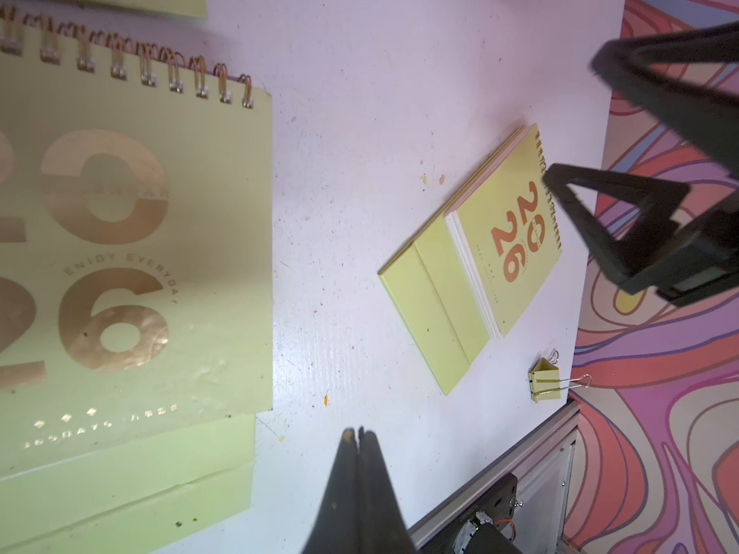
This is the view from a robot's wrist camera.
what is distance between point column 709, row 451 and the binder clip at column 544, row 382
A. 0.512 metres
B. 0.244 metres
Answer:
B
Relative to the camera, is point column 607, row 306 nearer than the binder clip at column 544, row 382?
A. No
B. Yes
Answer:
A
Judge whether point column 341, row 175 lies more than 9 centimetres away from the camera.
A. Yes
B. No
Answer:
A
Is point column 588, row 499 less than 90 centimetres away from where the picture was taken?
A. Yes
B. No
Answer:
A
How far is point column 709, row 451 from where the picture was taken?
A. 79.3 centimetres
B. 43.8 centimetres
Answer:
B
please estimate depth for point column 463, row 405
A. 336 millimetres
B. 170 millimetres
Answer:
A
